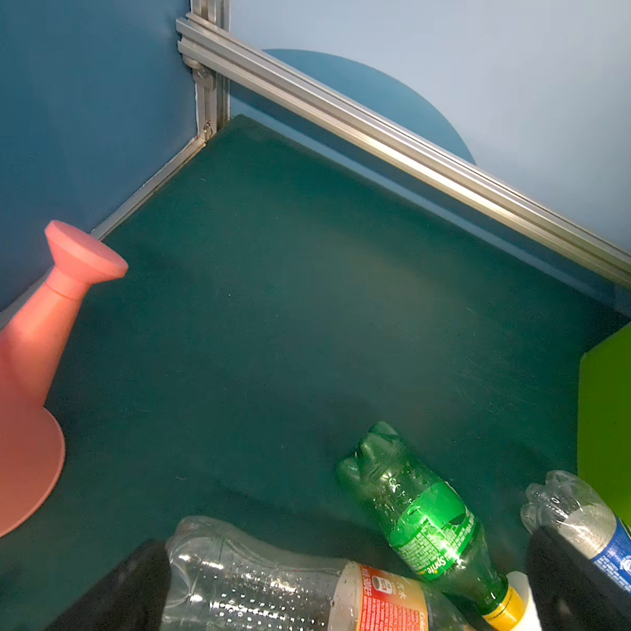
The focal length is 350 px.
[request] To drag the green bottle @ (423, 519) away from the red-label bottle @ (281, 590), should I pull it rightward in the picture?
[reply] yes
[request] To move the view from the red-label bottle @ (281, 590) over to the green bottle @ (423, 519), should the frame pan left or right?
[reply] right
